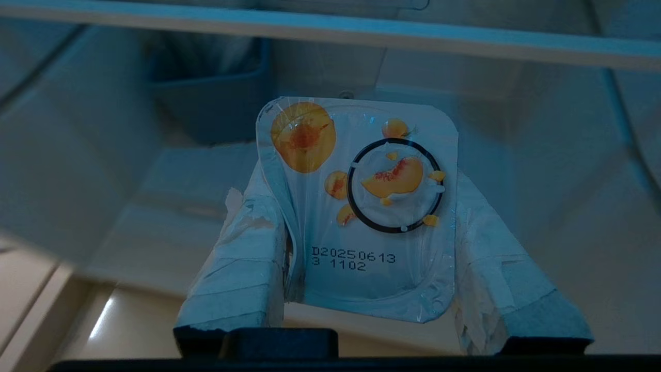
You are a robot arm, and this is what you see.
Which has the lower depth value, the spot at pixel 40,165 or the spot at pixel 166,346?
spot at pixel 40,165

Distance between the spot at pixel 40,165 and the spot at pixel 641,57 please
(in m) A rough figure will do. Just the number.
0.30

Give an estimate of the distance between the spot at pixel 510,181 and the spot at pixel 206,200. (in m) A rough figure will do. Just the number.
0.24

